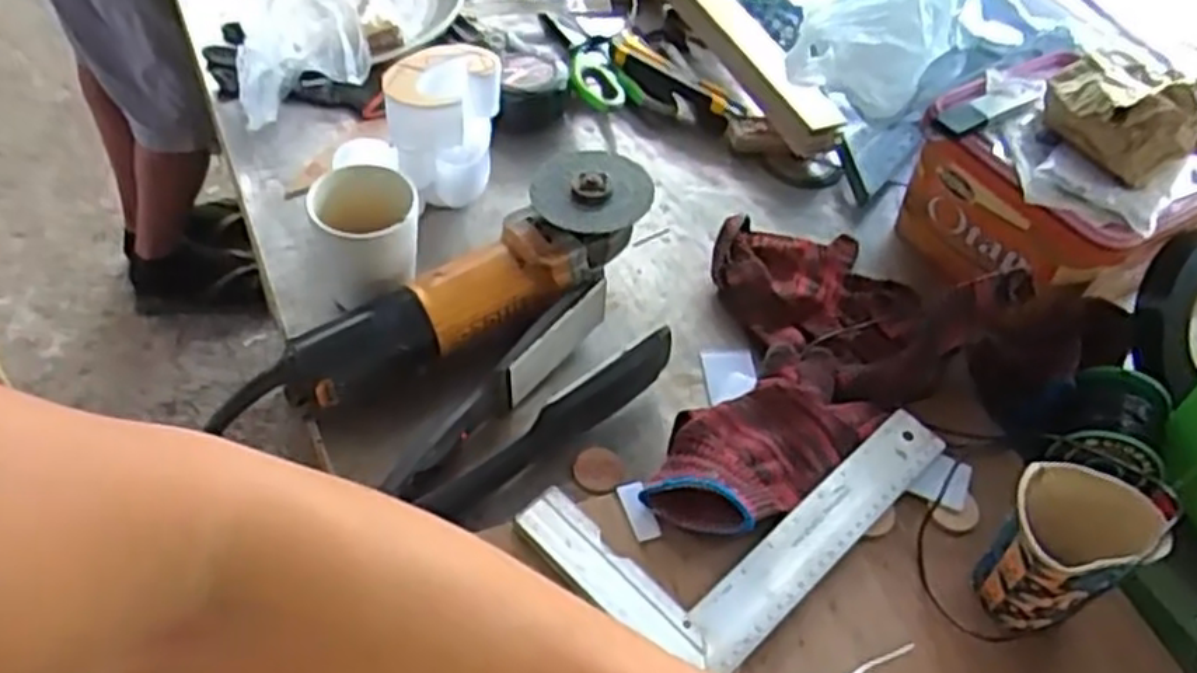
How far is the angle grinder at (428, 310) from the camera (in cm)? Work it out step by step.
Edges: (214, 433), (617, 153)
True span ~ 33.9 cm
Span in pixels = sqrt((617 - 214)**2 + (433 - 153)**2) = 491 px
Focal length ~ 950 px
Depth = focal length * true span / span in pixels = 950 * 33.9 / 491 = 65.6 cm
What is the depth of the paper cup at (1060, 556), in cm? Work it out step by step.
Edges: (982, 607), (1151, 499)
True span ~ 11.7 cm
Span in pixels = sqrt((1151 - 982)**2 + (607 - 499)**2) = 201 px
Depth = focal length * true span / span in pixels = 950 * 11.7 / 201 = 55.3 cm
